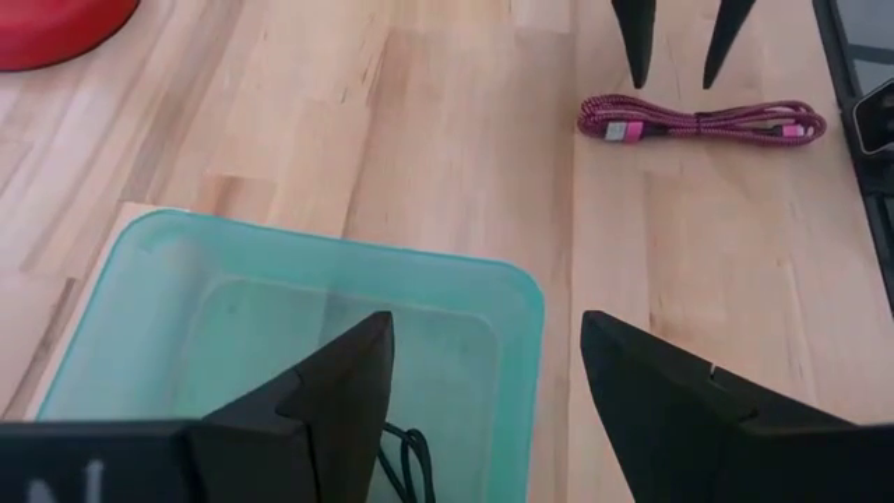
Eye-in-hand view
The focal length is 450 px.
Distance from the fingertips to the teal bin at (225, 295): 7.8 in.
